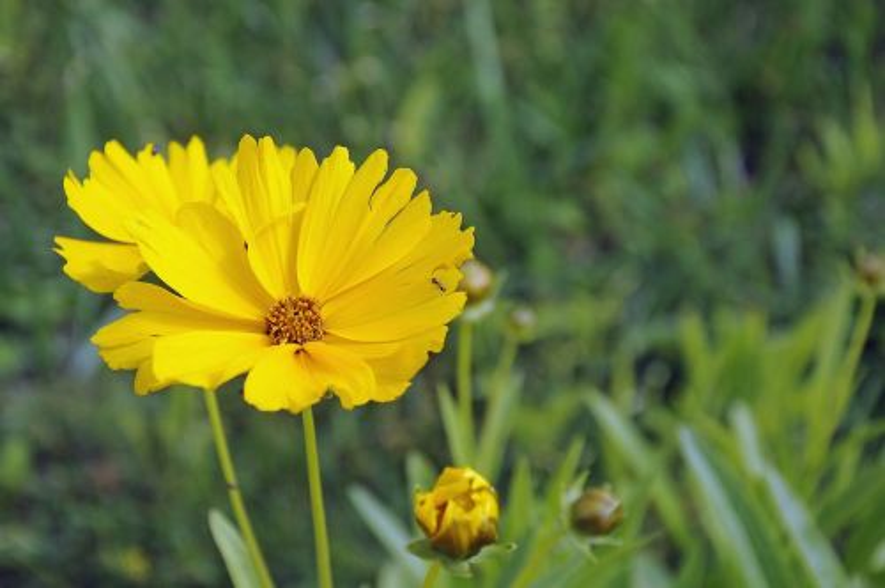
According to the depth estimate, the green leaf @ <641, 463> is thirty-seven centimetres from the camera.
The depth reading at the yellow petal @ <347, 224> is twenty-four centimetres.
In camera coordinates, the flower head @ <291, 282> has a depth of twenty-four centimetres.
